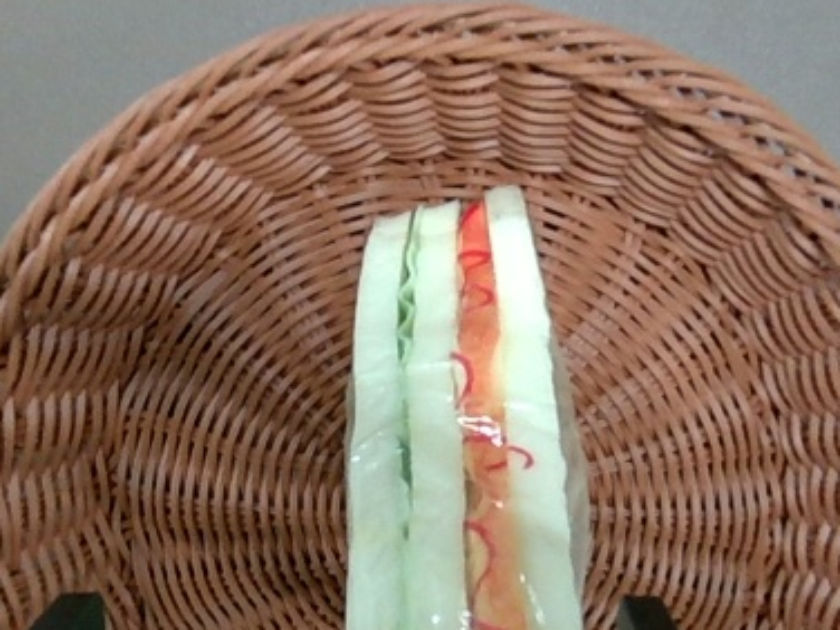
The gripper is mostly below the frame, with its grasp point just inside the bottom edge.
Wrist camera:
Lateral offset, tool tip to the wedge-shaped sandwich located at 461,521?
1.8 cm to the right

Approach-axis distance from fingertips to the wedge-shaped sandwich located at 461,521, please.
1.3 cm

